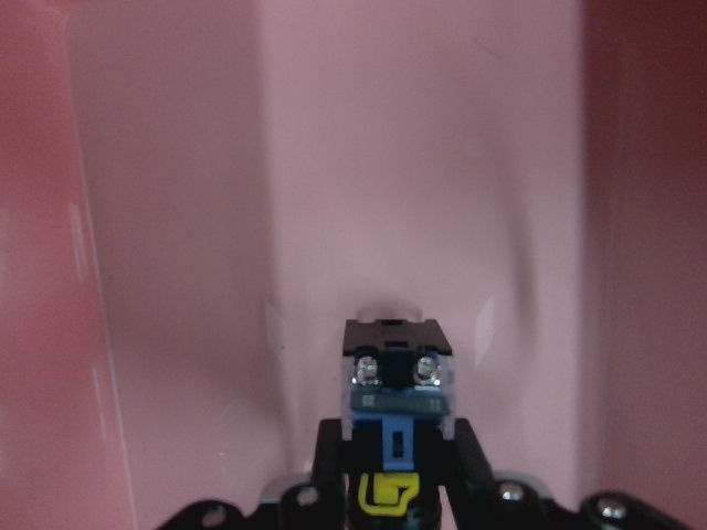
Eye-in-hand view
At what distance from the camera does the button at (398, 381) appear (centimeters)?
Roughly 13.7 centimeters.
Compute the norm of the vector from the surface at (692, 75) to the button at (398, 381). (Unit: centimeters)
Roughly 13.0 centimeters.
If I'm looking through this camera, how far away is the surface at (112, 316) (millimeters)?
Roughly 169 millimeters.
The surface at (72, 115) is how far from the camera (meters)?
Roughly 0.158 meters.
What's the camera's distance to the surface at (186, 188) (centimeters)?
Roughly 16.2 centimeters.
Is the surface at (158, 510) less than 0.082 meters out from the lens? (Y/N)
N.
